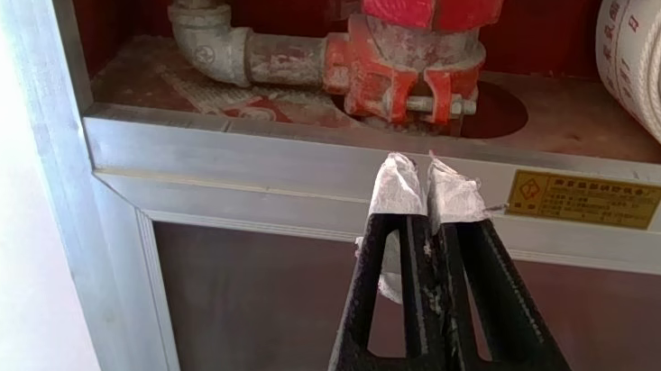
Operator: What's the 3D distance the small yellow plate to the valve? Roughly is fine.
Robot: 143 millimeters
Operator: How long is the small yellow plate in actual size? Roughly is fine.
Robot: 88 millimeters
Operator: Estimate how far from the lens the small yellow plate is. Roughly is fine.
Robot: 347 millimeters
